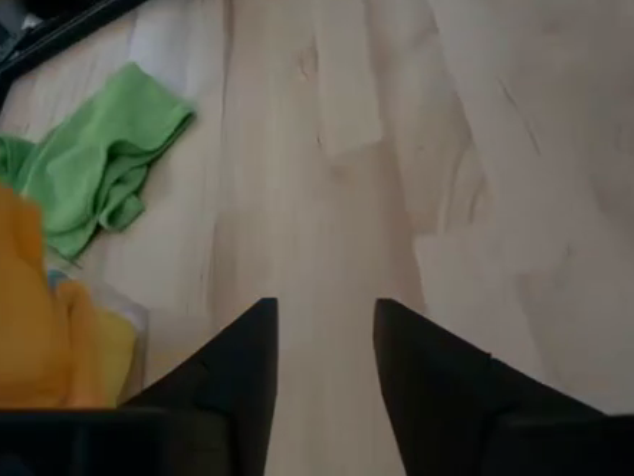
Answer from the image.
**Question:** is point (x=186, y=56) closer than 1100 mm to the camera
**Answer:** Yes.

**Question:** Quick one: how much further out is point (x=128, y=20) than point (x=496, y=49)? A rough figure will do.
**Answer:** The difference in camera distance, point (x=128, y=20) minus point (x=496, y=49), is 266 mm.

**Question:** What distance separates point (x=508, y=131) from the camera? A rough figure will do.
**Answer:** The depth of point (x=508, y=131) is 274 mm.

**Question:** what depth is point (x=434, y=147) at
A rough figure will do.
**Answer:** The estimated depth of point (x=434, y=147) from the camera is 290 mm.

